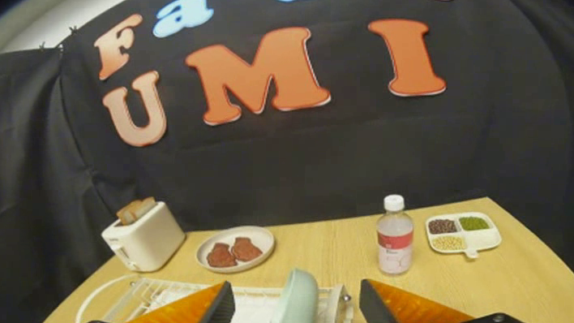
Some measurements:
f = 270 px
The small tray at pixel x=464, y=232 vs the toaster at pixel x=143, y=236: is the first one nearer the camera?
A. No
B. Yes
B
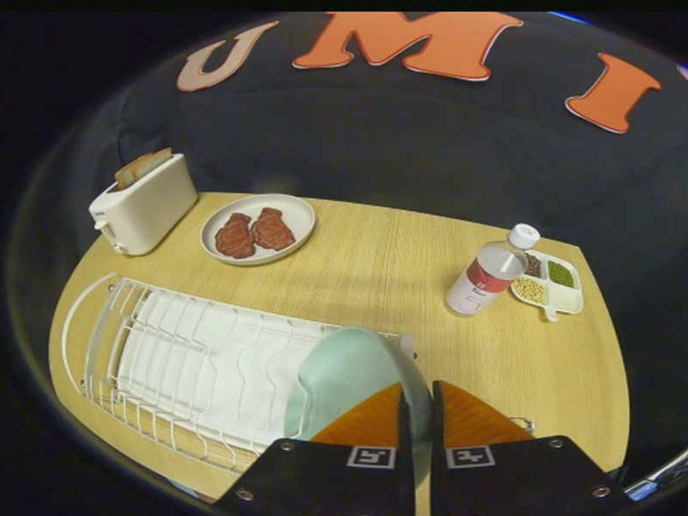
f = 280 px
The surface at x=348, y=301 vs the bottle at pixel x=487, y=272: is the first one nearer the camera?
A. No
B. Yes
A
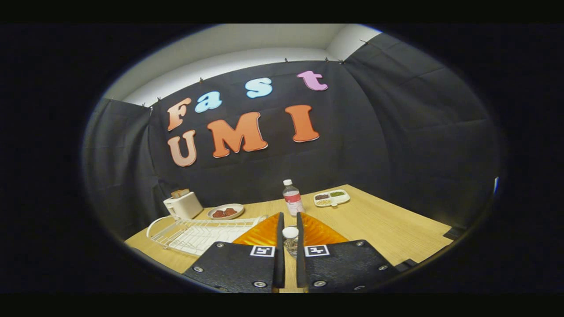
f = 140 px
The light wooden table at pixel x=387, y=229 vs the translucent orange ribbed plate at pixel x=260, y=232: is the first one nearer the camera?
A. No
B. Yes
A
